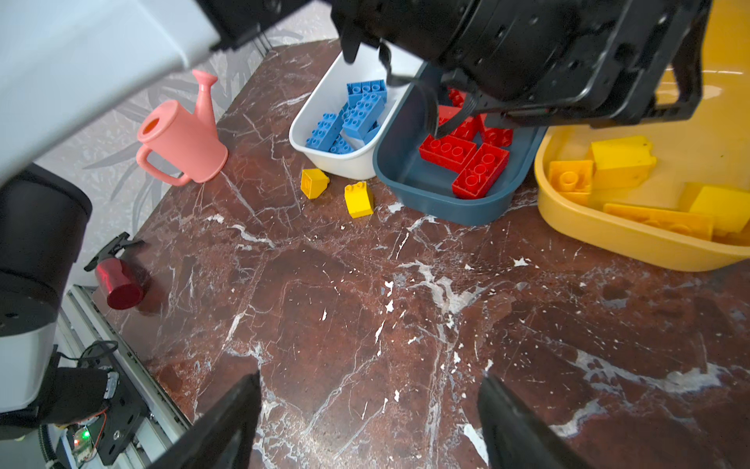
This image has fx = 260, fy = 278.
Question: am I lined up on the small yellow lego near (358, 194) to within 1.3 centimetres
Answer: No

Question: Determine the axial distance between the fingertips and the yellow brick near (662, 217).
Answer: 14.3 centimetres

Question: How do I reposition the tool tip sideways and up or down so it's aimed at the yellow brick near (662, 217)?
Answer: Right 24.6 centimetres, up 0.3 centimetres

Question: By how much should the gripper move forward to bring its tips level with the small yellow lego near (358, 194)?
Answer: 27.2 centimetres

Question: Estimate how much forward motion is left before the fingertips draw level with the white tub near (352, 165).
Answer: 28.9 centimetres

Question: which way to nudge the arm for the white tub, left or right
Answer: Left

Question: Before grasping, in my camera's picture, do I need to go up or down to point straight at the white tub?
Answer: Up

